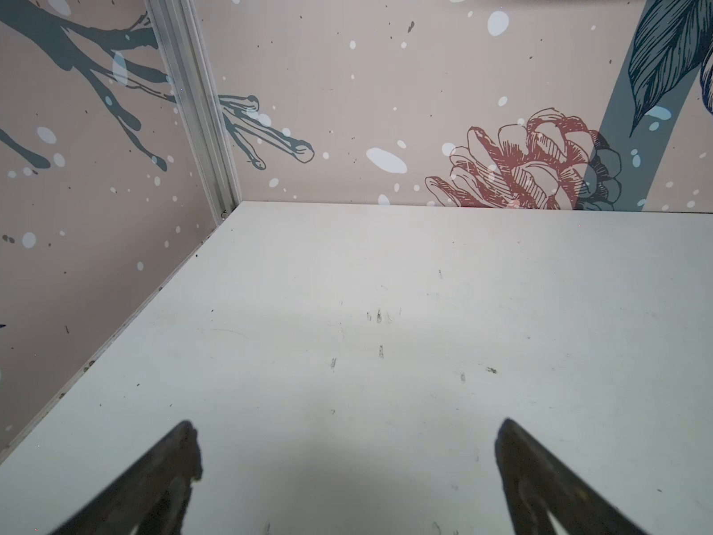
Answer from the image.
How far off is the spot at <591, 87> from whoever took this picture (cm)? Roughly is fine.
Roughly 39 centimetres
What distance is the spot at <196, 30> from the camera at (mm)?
Roughly 384 millimetres
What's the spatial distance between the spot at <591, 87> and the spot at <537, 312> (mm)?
Roughly 301 millimetres
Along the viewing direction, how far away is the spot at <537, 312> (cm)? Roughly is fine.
Roughly 28 centimetres
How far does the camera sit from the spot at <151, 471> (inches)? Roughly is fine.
Roughly 3 inches
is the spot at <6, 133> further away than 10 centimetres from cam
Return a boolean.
True
